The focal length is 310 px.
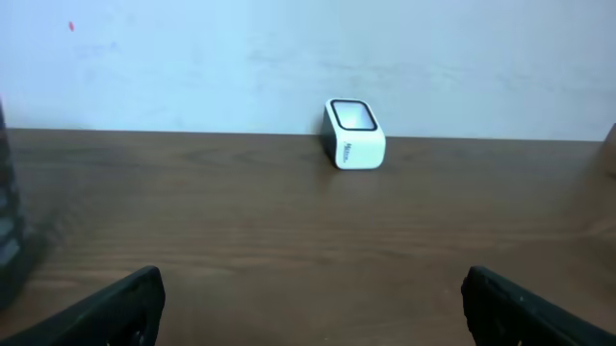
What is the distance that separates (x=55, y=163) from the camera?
444mm

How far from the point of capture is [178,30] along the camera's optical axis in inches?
19.93

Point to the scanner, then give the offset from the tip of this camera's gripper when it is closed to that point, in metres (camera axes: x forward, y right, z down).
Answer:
[355,133], offset (0.419, 0.075, -0.100)

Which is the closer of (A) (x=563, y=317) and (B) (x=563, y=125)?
(A) (x=563, y=317)

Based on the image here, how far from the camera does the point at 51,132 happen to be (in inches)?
20.68

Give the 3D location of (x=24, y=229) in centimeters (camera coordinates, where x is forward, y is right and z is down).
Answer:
(26.3, -24.3, 4.7)

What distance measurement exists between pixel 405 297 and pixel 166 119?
0.497 m

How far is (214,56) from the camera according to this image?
537 mm

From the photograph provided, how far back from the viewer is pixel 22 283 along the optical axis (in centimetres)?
27.6

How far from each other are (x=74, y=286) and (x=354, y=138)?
40.0 cm

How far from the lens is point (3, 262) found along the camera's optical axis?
23.7cm

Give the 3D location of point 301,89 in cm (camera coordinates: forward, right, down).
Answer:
(60.0, -1.7, -16.1)

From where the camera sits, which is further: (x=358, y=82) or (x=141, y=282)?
(x=358, y=82)

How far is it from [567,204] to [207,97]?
65.3 centimetres

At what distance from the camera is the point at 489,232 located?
0.428 meters

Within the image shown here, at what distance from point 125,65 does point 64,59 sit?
0.288 feet

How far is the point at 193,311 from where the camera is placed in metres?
0.272

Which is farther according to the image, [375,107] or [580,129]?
[580,129]
